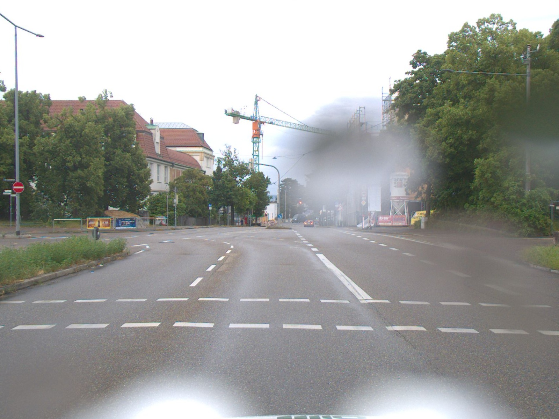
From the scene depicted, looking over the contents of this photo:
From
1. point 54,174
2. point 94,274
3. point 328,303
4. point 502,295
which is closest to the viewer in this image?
point 328,303

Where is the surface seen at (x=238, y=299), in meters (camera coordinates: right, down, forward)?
(-0.69, 1.45, 9.53)

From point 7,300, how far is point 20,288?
95cm

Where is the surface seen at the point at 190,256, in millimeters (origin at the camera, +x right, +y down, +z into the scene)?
(-2987, 1501, 19090)

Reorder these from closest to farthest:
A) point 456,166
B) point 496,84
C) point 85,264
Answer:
point 85,264, point 496,84, point 456,166

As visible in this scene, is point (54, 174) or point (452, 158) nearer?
point (452, 158)

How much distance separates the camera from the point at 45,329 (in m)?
7.38

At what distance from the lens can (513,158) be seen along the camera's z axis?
112ft

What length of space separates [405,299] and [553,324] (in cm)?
262

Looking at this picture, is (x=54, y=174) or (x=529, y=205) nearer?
(x=529, y=205)

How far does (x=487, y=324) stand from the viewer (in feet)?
25.6

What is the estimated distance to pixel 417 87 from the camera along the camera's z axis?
145ft

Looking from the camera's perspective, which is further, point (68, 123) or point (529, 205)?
point (68, 123)

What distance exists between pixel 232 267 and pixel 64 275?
162 inches

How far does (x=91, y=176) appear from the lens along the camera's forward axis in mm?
49872

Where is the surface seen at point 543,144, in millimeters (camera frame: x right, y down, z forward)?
(18369, -4316, 38762)

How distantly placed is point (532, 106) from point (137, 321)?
1397 inches

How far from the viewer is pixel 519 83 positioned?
38.2 metres

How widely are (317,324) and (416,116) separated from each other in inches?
1653

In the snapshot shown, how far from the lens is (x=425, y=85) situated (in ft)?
142

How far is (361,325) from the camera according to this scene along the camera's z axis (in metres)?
7.57

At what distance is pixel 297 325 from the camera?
7.48 metres

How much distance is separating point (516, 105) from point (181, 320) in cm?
3428
